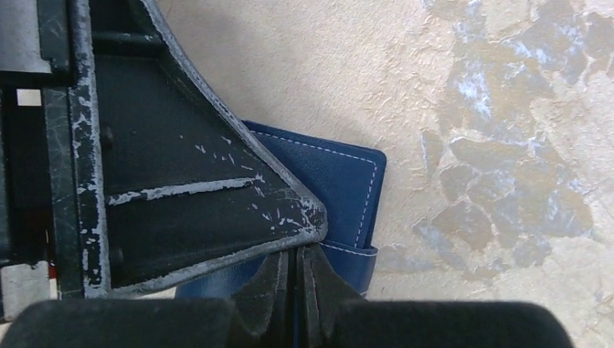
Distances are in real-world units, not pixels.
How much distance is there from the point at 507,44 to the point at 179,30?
0.153 metres

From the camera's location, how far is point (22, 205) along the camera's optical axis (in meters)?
0.079

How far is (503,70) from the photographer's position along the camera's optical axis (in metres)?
0.188

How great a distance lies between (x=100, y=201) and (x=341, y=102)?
0.119 m

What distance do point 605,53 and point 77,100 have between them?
0.229 m

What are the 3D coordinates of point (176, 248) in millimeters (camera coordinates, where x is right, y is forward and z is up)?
(-36, 109, -21)

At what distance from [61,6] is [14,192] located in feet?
0.125

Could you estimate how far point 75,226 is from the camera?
8.3 centimetres

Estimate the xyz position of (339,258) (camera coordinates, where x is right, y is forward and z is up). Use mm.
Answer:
(12, 150, -32)

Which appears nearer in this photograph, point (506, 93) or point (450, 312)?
point (450, 312)

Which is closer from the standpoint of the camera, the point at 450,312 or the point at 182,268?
the point at 450,312

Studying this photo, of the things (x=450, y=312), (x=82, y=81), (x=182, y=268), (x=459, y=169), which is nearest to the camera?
(x=450, y=312)

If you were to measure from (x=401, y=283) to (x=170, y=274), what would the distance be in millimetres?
121

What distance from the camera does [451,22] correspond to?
185 mm

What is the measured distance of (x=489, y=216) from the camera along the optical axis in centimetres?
19.1

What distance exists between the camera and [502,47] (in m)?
0.188

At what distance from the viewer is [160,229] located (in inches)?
4.16

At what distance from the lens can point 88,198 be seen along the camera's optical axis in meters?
0.084

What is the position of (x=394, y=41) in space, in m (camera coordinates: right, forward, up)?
(0.040, 0.182, 0.061)

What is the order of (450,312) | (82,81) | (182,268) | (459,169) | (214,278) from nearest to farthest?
1. (450,312)
2. (82,81)
3. (182,268)
4. (214,278)
5. (459,169)

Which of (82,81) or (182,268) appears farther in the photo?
(182,268)

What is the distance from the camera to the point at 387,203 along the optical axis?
0.185m
